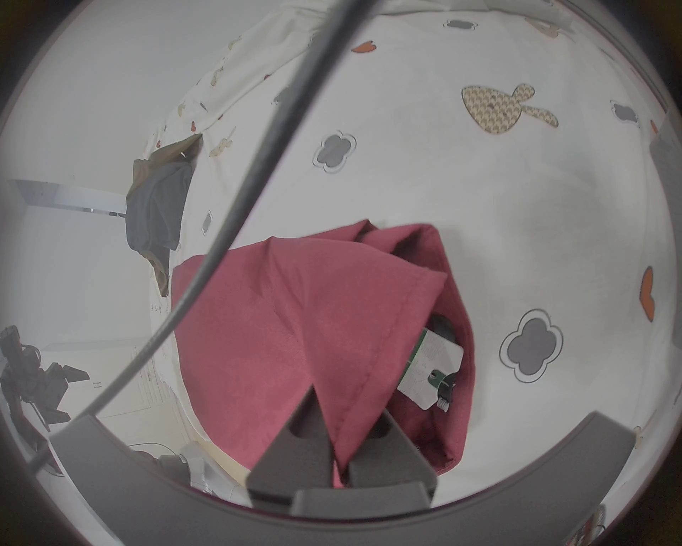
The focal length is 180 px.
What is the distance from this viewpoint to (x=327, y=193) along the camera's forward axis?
16.3 centimetres

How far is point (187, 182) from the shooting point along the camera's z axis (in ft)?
1.19

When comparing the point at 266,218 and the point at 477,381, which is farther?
the point at 266,218

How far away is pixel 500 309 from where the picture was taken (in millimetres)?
94

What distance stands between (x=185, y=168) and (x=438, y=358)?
0.64 meters

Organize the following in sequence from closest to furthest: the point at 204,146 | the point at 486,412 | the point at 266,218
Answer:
the point at 486,412 → the point at 266,218 → the point at 204,146

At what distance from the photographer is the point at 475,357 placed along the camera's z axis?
0.10 meters

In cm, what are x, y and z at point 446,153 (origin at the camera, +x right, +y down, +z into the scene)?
(8.0, -9.0, 11.2)

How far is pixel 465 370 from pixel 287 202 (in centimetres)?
20.8

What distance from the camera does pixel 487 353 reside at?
0.10 metres

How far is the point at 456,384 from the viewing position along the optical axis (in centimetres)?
8.2

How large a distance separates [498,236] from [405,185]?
0.07 metres

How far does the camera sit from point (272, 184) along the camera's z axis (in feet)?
0.66

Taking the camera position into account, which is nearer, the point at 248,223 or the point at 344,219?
the point at 344,219

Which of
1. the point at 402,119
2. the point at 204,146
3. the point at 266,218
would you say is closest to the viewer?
the point at 402,119

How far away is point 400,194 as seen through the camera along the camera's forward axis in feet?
0.43

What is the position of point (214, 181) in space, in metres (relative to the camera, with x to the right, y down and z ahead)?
(-0.250, -0.181, 0.296)

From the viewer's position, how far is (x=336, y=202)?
15.7 centimetres

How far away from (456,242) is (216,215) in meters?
0.34

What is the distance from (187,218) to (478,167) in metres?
0.54

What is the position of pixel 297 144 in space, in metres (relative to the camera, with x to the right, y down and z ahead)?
(-0.051, -0.151, 0.187)

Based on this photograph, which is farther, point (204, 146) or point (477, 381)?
point (204, 146)

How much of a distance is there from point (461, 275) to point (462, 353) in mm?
51
